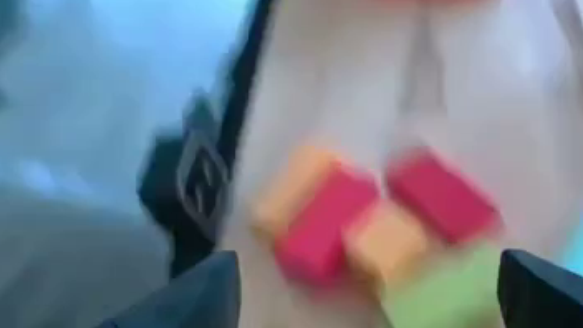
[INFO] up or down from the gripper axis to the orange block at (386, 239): down
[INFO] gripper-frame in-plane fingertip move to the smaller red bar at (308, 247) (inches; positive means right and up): (-0.8, -2.7)
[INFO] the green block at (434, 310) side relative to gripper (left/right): right
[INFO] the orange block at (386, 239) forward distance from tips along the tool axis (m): 0.137
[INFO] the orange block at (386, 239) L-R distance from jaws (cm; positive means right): 1.8
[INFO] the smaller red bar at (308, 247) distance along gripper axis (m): 0.140
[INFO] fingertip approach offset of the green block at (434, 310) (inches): 4.6
